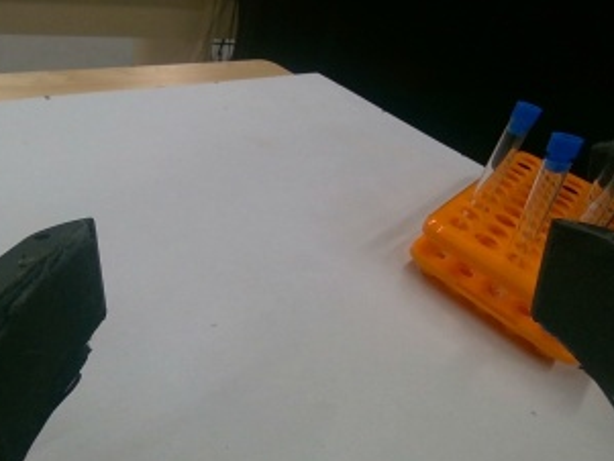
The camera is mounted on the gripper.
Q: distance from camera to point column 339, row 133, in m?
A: 0.506 metres.
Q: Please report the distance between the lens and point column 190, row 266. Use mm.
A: 271 millimetres.
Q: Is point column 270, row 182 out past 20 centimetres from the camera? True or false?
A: True.
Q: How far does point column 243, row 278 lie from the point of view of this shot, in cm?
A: 27.7 centimetres.
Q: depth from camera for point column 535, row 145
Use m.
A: 1.070 metres.
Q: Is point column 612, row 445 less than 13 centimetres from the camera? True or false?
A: False.
